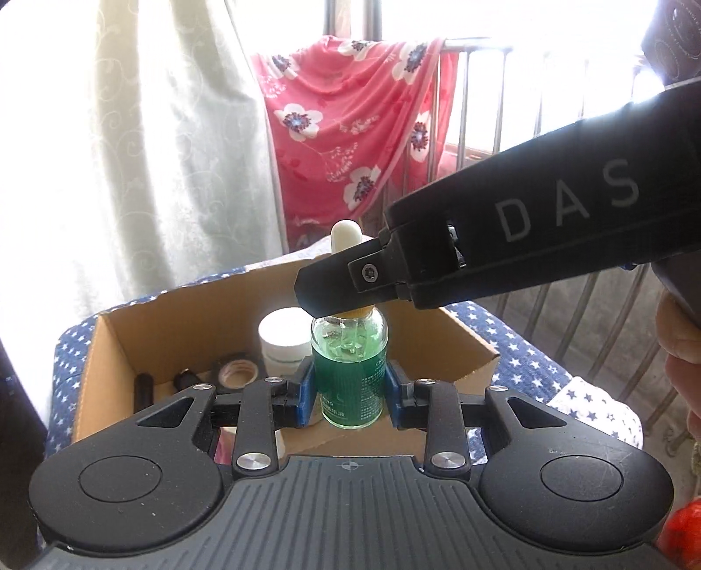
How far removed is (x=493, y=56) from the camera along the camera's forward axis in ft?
2.671

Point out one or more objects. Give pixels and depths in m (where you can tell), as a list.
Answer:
- little glass bottle [349, 368]
- open cardboard box [132, 333]: 0.290 m
- white jar [283, 338]: 0.249 m
- red flowery cloth [351, 132]: 1.265 m
- white rubber bulb [345, 235]

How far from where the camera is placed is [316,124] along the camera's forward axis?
1.316 metres

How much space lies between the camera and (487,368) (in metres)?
0.215

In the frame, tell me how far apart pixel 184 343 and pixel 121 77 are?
753 mm

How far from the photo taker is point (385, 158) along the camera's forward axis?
125.4 centimetres

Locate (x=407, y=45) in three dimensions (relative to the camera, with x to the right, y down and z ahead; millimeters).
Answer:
(221, -960, 1016)

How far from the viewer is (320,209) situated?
147.0 cm

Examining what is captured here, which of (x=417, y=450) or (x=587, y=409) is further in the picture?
(x=587, y=409)

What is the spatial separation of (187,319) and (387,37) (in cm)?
178.1

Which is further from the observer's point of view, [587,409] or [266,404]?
[587,409]

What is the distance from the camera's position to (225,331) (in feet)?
1.132

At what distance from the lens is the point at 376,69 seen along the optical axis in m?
1.148

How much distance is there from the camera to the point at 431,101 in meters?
1.093

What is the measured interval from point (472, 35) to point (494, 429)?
4.069 feet

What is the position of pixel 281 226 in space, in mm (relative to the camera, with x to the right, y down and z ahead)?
(-294, -270, 1361)

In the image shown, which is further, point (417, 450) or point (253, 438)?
point (417, 450)

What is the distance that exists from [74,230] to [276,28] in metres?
1.645
